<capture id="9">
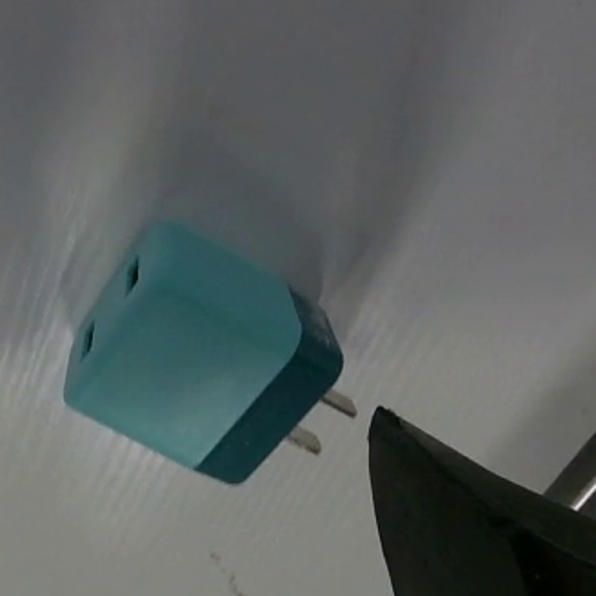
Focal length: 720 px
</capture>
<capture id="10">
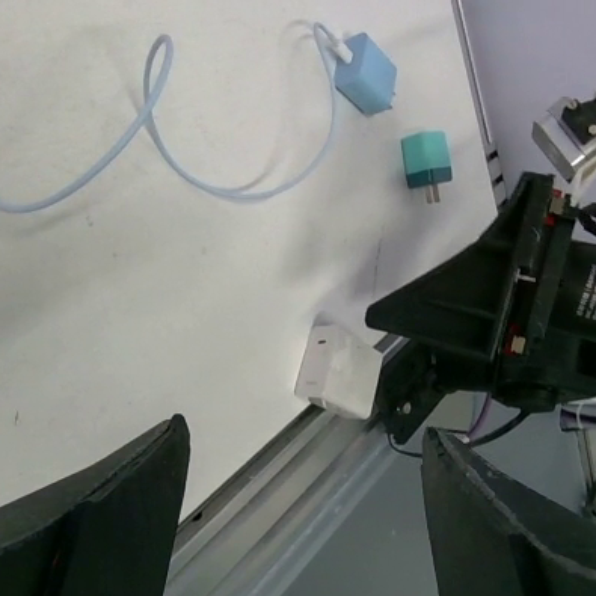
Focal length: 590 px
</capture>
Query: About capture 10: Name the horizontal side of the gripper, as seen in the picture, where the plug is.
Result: right
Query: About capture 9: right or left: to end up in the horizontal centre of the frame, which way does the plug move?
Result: right
